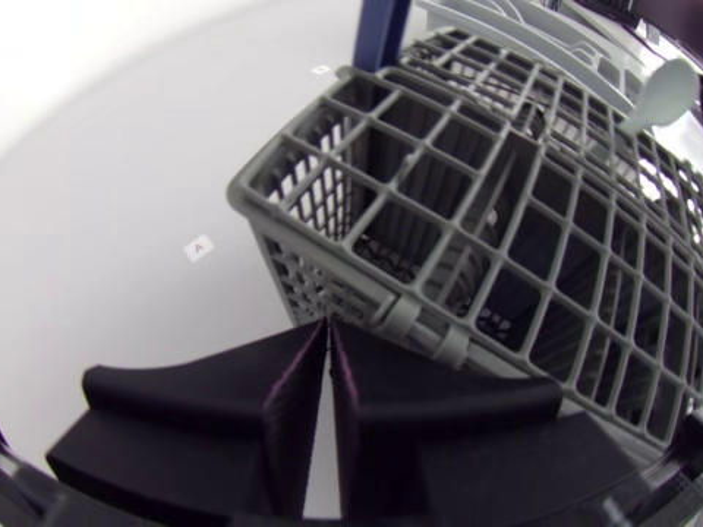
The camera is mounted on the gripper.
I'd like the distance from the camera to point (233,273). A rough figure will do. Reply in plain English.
Approximately 20 cm.
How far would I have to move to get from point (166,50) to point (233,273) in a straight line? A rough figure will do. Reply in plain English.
That's roughly 40 cm.
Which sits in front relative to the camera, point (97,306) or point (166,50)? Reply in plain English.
Point (97,306) is the nearer one.
